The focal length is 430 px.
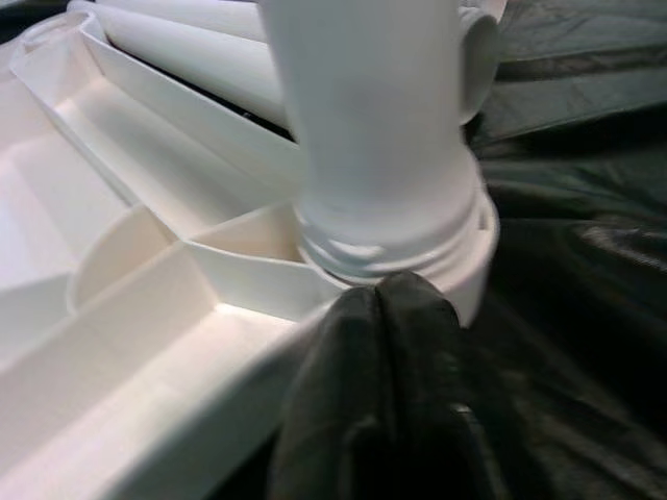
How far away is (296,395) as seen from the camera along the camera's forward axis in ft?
0.211

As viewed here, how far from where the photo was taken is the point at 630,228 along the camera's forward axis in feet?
0.461

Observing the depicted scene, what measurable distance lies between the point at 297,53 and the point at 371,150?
2.3 cm

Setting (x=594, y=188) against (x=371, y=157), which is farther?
(x=594, y=188)

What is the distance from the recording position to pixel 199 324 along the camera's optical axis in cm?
14.0

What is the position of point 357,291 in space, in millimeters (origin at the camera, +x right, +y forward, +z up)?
(4, 87, -8)

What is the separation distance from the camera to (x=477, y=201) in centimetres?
10.6

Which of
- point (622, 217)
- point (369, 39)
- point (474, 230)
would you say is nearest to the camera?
point (369, 39)

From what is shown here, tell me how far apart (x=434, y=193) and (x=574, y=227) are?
7.6cm

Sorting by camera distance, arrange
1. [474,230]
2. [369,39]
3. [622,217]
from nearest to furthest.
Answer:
[369,39] → [474,230] → [622,217]

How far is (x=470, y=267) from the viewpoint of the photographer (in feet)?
0.345

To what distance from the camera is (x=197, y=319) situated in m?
0.140

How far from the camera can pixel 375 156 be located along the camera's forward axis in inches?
3.45

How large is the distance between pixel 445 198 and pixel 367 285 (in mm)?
27

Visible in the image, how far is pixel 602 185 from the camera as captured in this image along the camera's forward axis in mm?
158

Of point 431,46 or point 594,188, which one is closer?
point 431,46

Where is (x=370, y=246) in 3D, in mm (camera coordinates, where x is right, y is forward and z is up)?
(7, 98, 1)

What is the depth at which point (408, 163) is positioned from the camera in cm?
8.9

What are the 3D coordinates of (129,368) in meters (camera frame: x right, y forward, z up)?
(-0.064, 0.128, -0.036)

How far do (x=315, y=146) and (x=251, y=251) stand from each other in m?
0.052

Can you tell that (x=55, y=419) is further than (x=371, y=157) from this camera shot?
Yes
